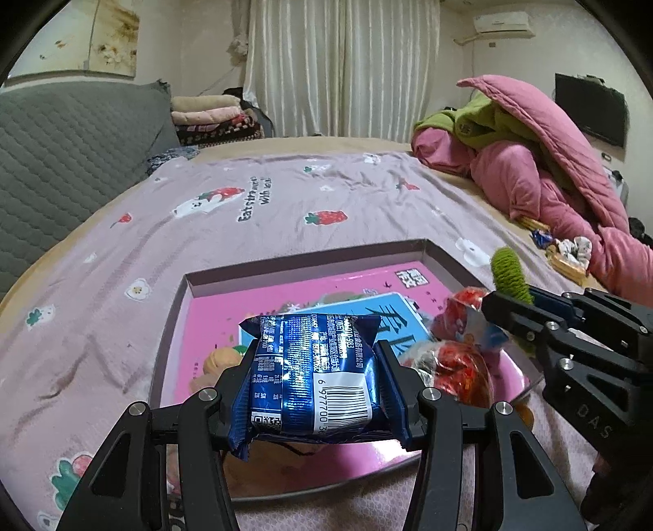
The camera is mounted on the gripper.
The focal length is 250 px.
Question: Say the depth of the surface at (403,333).
(A) 46.6 cm (B) 99.8 cm (C) 21.8 cm
Answer: C

Question: Which would the camera see as farther away: the surface at (116,186) or the surface at (515,238)?
(A) the surface at (116,186) (B) the surface at (515,238)
Answer: A

Question: Which has more distance from the camera: the surface at (447,155) or the surface at (363,128)?
(A) the surface at (363,128) (B) the surface at (447,155)
Answer: A

Question: Based on this photo, what's the distance between the surface at (447,155) and the surface at (515,238)?
(A) 54.3 cm (B) 32.4 cm
Answer: A

Question: Tell me the distance from the viewpoint to the surface at (529,312).
(A) 6.3 cm (B) 9.7 cm (C) 15.0 cm (D) 4.1 cm
Answer: B

Question: How far from the camera would you say the surface at (399,295) is?
(A) 26.1 cm (B) 12.8 cm
Answer: A

